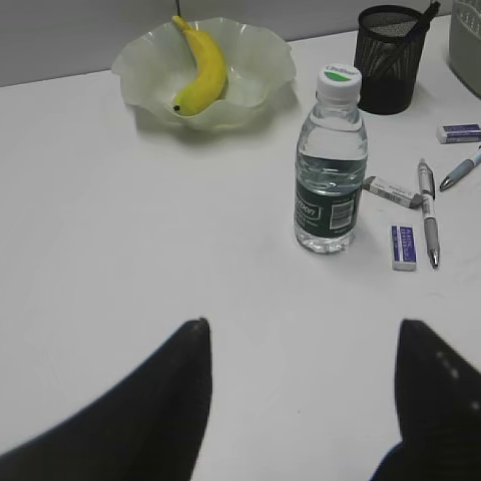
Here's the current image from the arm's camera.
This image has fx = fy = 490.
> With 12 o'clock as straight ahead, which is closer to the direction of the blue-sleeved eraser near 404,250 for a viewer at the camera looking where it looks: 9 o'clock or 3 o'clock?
3 o'clock
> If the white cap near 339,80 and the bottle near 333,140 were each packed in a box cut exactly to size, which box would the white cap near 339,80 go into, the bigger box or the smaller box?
The smaller box
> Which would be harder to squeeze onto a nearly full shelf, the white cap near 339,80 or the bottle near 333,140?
The bottle
